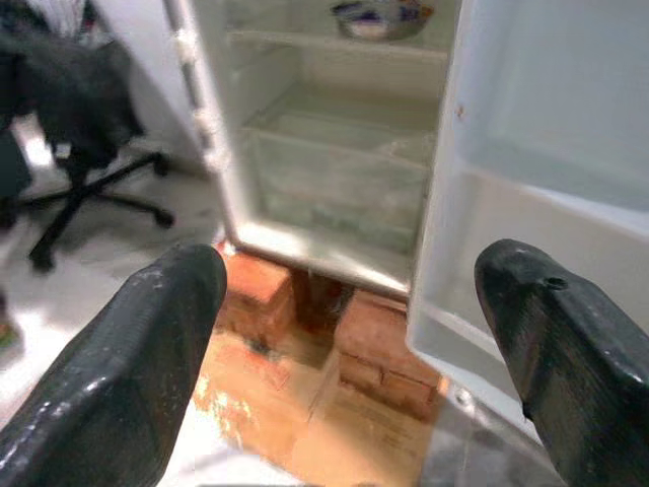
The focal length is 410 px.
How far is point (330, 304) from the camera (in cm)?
104.4
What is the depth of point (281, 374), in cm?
91.4
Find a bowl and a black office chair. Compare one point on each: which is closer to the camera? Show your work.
Bowl: at (380, 15), depth ~ 59.4 cm
Black office chair: at (82, 122), depth ~ 91.6 cm
Depths: 59.4 < 91.6
Answer: bowl
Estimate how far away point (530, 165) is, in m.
0.41
